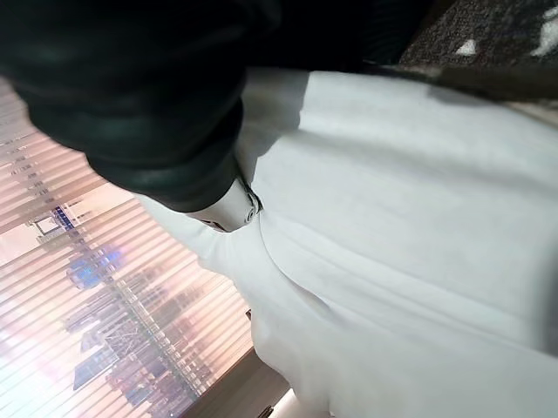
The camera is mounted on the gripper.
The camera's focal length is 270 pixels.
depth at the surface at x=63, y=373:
37 in.
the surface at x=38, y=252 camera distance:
36 in.
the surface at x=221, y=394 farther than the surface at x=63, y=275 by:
6 in.
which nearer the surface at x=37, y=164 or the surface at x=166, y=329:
The surface at x=37, y=164.
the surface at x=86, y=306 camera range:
39 in.
